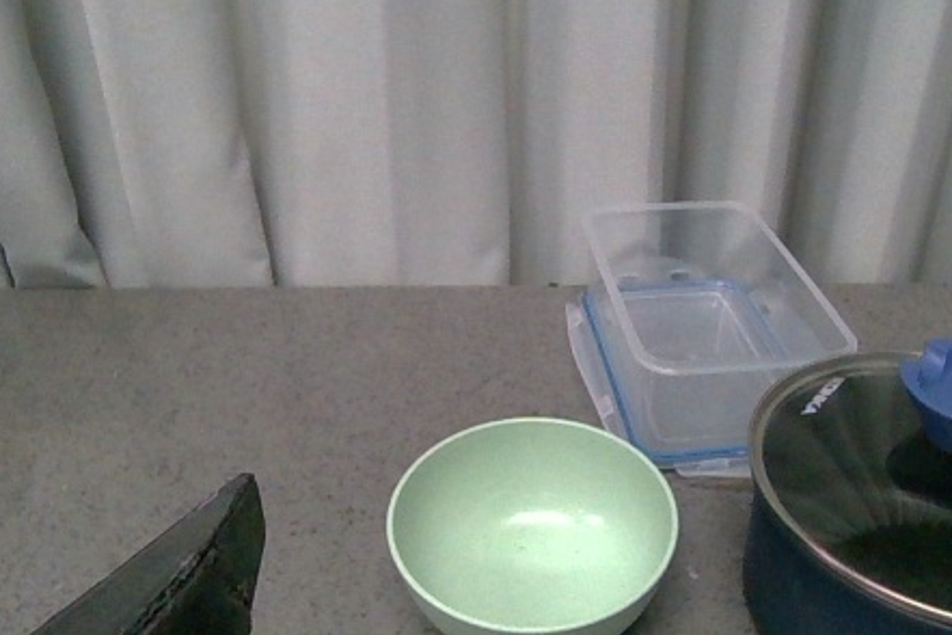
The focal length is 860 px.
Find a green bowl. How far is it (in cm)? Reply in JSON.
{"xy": [529, 534], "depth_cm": 44.7}
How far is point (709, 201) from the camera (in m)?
0.685
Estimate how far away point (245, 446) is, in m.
0.527
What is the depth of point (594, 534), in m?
0.442
